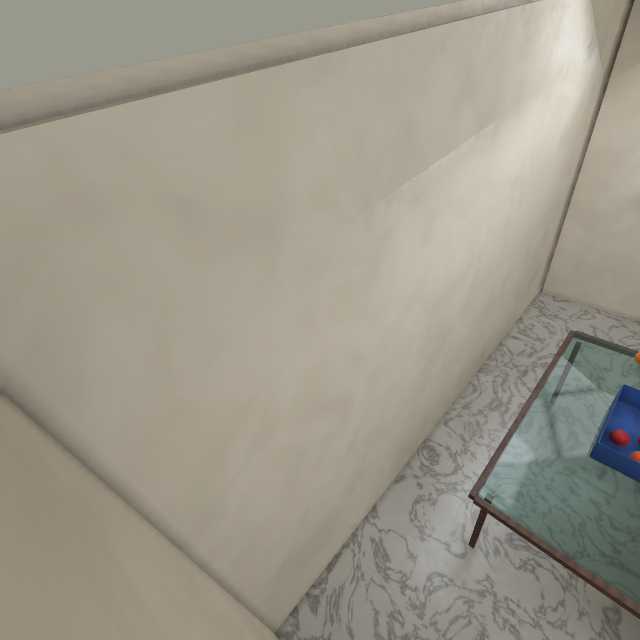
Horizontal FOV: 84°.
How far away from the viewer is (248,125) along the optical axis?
31.93 inches

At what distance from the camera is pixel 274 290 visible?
106.3 cm

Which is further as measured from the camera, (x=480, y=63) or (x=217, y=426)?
(x=480, y=63)

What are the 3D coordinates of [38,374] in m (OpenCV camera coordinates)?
(-0.550, 0.106, 0.691)

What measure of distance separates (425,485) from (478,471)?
41.5cm

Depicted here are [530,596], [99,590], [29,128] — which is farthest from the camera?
[530,596]

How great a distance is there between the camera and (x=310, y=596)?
2.211 m

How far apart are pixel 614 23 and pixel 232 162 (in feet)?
10.610

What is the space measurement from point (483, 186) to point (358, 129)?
1.114 metres

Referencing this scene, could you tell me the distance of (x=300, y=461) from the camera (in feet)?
5.121

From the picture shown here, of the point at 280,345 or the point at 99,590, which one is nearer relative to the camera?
the point at 99,590

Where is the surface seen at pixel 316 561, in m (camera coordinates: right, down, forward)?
(-0.021, 1.475, 2.160)

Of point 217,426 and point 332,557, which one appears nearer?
point 217,426

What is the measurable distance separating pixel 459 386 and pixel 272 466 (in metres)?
2.180

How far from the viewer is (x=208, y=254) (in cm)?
86.0

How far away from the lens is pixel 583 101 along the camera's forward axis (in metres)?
2.595

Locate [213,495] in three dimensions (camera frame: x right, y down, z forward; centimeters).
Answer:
(-36.6, 60.3, 121.5)

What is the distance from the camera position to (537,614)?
6.561 feet

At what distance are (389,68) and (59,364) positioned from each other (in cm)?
117.4

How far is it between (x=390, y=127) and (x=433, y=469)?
2.436m

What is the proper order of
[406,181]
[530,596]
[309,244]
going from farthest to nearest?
[530,596] > [406,181] > [309,244]

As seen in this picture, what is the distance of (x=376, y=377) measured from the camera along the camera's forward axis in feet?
5.913

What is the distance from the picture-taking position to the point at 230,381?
1072 mm
